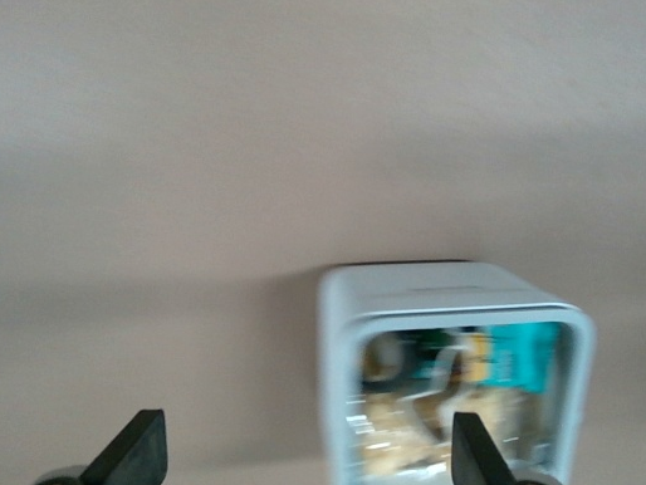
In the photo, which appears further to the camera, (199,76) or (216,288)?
(216,288)

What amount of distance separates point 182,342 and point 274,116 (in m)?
0.181

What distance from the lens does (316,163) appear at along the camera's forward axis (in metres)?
0.350

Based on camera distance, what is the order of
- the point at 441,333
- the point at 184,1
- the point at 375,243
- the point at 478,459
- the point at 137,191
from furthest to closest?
the point at 375,243, the point at 137,191, the point at 184,1, the point at 441,333, the point at 478,459

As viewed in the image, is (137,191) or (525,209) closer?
(137,191)

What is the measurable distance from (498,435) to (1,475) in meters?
0.376

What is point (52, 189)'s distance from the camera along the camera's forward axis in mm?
337

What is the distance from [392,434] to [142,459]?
0.176 m

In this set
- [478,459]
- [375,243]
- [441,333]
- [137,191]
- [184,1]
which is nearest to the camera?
[478,459]

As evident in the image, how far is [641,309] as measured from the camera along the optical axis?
0.405 m

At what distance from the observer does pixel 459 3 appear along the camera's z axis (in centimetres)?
33.6

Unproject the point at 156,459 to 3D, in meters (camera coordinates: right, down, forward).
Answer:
(-0.050, 0.065, 0.144)

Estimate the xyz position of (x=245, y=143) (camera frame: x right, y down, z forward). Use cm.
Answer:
(-5.3, -6.8, 34.3)

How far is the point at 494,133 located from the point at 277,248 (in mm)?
182

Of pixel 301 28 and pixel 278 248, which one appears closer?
pixel 301 28

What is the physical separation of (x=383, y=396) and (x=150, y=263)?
0.193 meters

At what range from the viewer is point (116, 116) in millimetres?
330

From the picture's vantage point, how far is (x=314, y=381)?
39.0 cm

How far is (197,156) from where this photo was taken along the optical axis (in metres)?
0.341

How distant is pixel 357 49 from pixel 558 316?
21.5cm

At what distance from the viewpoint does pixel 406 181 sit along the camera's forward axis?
360 mm

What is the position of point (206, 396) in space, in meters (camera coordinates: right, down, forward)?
(-0.092, 0.122, 0.384)

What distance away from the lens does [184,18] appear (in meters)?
0.321
